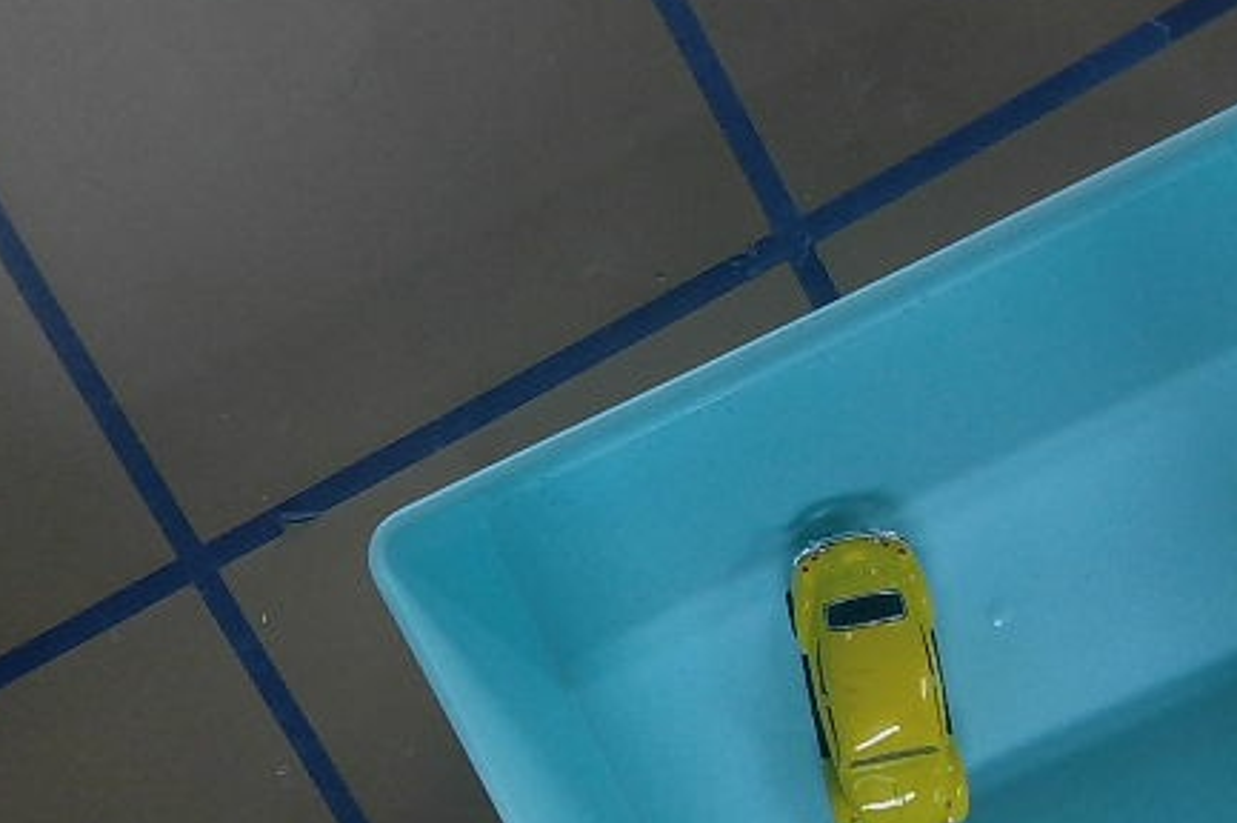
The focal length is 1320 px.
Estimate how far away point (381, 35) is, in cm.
44.6
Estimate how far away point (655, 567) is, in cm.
46.5
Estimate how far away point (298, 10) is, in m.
0.446
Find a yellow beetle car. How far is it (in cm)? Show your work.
Position in the image: (858, 607)
Edges: (811, 704), (940, 676)
Size in the image = sqrt((940 - 811)^2 + (704 - 676)^2) = 132 px
Physical size: about 4.3 cm
Depth = focal length * physical size / size in the image = 1320 * 4.3 / 132 = 43.0 cm
